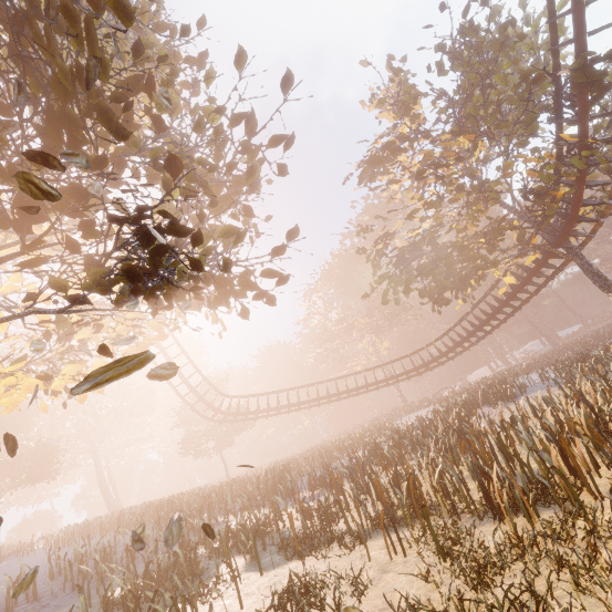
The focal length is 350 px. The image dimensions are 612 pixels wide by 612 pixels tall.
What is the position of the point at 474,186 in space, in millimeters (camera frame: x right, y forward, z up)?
(8214, 17267, 5842)

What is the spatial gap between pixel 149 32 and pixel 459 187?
43.5 ft

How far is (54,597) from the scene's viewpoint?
11.1 meters

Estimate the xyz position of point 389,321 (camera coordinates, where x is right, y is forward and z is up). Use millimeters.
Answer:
(11331, 48321, -2104)

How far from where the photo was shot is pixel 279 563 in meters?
8.67

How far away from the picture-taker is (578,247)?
17.2m

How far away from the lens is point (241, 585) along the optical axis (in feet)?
26.5

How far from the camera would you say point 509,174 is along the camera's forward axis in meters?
13.4

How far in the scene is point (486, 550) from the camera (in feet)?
17.9

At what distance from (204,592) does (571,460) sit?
8.14 m

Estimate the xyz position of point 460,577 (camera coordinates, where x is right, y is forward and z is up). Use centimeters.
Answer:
(237, 541, -415)

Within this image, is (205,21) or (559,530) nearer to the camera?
(559,530)

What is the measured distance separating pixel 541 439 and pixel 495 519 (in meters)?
2.42

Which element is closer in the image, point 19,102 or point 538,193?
point 19,102

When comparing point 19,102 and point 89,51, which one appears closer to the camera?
point 19,102

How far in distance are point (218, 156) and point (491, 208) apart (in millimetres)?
71470

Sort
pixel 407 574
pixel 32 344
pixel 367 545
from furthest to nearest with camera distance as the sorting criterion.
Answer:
pixel 367 545
pixel 32 344
pixel 407 574

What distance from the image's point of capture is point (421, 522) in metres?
7.56

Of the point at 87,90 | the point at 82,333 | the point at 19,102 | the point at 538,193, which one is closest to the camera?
the point at 19,102

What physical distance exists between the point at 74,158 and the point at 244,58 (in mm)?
5372

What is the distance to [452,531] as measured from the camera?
21.1 ft

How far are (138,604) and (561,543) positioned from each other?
7.94 meters

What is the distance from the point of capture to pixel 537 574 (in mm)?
4727
